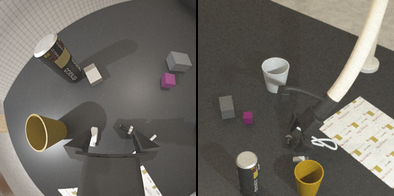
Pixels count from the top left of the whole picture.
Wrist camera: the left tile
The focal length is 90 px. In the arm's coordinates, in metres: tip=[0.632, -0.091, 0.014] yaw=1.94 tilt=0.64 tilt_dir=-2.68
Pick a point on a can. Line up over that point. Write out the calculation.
Can: pixel (58, 58)
Spot straight below the gripper: (113, 130)
Gap right in the image ≈ -0.091 m
Gap up in the image ≈ 0.121 m
Image right, in the arm's axes = (cos(yaw), sin(yaw)) = (cos(1.94), sin(1.94)) = (-0.361, 0.933)
Image up, in the arm's axes = (-sin(yaw), cos(yaw)) = (-0.933, -0.361)
Move = gap right × image right + gap up × image up = -0.091 × (-0.361, 0.933) + 0.121 × (-0.933, -0.361) = (-0.080, -0.129) m
Goal = tip + move = (0.632, -0.091) + (-0.080, -0.129) = (0.552, -0.220) m
Distance to move = √((-0.080)² + (-0.129)²) = 0.152 m
Lined up before moving (within 0.02 m)? 0.152 ≥ 0.02, so no
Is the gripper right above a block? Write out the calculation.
Block: pixel (93, 75)
Spot straight below the gripper: (113, 130)
Gap right in the image ≈ -0.048 m
Gap up in the image ≈ 0.126 m
Image right, in the arm's axes = (cos(yaw), sin(yaw)) = (cos(1.94), sin(1.94)) = (-0.361, 0.933)
Image up, in the arm's axes = (-sin(yaw), cos(yaw)) = (-0.933, -0.361)
Move = gap right × image right + gap up × image up = -0.048 × (-0.361, 0.933) + 0.126 × (-0.933, -0.361) = (-0.100, -0.090) m
Goal = tip + move = (0.632, -0.091) + (-0.100, -0.090) = (0.532, -0.181) m
Distance to move = √((-0.100)² + (-0.090)²) = 0.135 m
Lined up (within 0.02 m)? 0.135 ≥ 0.02, so no
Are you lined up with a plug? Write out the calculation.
Plug: pixel (94, 136)
Spot straight below the gripper: (113, 130)
Gap right in the image ≈ -0.042 m
Gap up in the image ≈ -0.015 m
Image right, in the arm's axes = (cos(yaw), sin(yaw)) = (cos(1.94), sin(1.94)) = (-0.361, 0.933)
Image up, in the arm's axes = (-sin(yaw), cos(yaw)) = (-0.933, -0.361)
Move = gap right × image right + gap up × image up = -0.042 × (-0.361, 0.933) + (-0.015) × (-0.933, -0.361) = (0.029, -0.034) m
Goal = tip + move = (0.632, -0.091) + (0.029, -0.034) = (0.661, -0.125) m
Distance to move = √(0.029² + (-0.034)²) = 0.045 m
Lined up (within 0.02 m)? 0.045 ≥ 0.02, so no
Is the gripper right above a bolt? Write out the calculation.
Bolt: pixel (127, 128)
Spot straight below the gripper: (113, 130)
Gap right in the image ≈ 0.030 m
Gap up in the image ≈ 0.006 m
Image right, in the arm's axes = (cos(yaw), sin(yaw)) = (cos(1.94), sin(1.94)) = (-0.361, 0.933)
Image up, in the arm's axes = (-sin(yaw), cos(yaw)) = (-0.933, -0.361)
Move = gap right × image right + gap up × image up = 0.030 × (-0.361, 0.933) + 0.006 × (-0.933, -0.361) = (-0.016, 0.026) m
Goal = tip + move = (0.632, -0.091) + (-0.016, 0.026) = (0.616, -0.065) m
Distance to move = √((-0.016)² + 0.026²) = 0.031 m
Lined up (within 0.02 m)? 0.031 ≥ 0.02, so no
